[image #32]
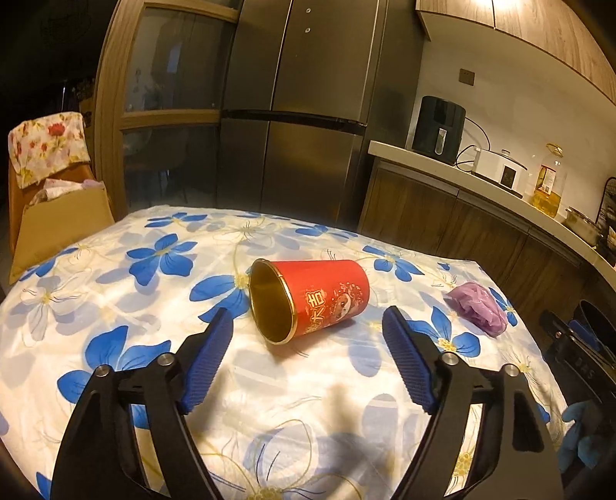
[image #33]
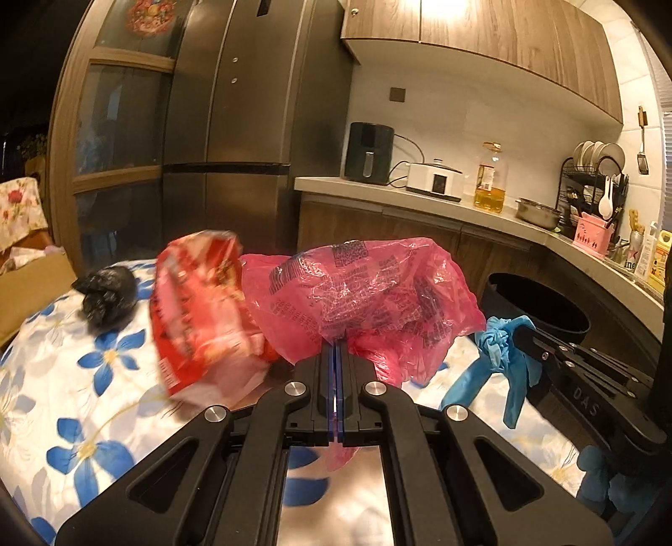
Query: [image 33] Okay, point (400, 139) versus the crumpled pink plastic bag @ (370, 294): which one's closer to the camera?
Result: The crumpled pink plastic bag @ (370, 294)
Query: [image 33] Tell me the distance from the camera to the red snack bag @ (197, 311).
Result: Approximately 18.2 cm
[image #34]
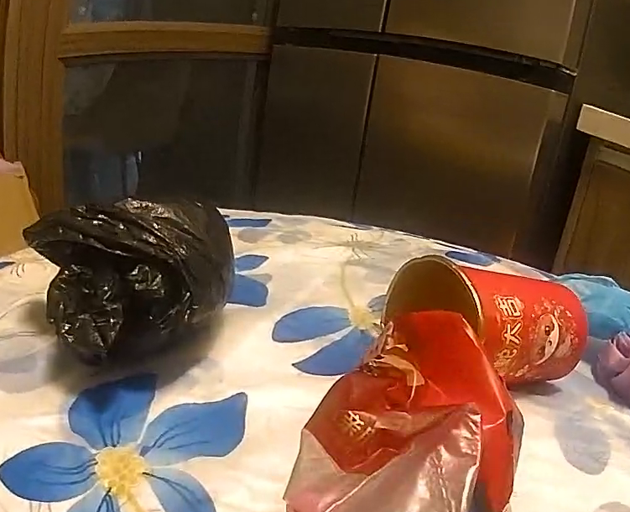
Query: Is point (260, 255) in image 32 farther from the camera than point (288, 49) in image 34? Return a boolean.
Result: False
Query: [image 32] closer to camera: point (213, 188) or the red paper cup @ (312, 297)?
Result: The red paper cup @ (312, 297)
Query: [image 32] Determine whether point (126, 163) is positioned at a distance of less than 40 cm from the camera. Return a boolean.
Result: False
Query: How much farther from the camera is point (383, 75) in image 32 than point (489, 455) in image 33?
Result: 58.6 cm
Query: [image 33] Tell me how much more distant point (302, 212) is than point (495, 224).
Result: Approximately 23.7 cm
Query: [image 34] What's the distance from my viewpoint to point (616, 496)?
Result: Approximately 17.3 cm
